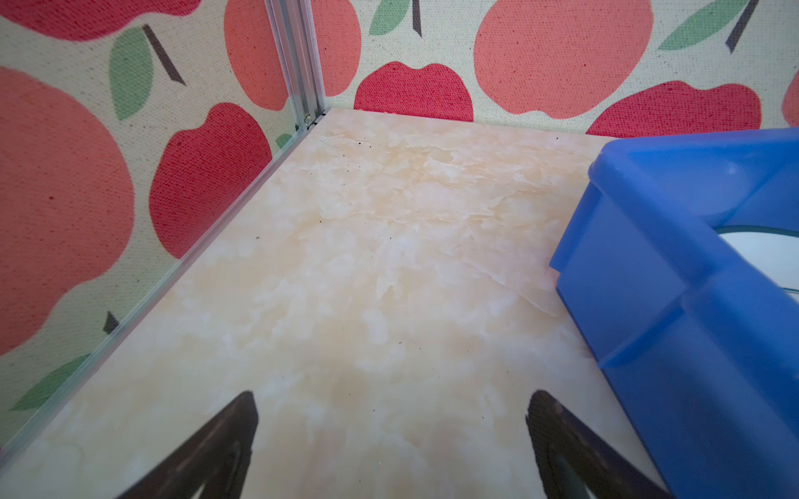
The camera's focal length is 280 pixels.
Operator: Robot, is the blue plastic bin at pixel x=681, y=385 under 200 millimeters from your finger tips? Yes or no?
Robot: Yes
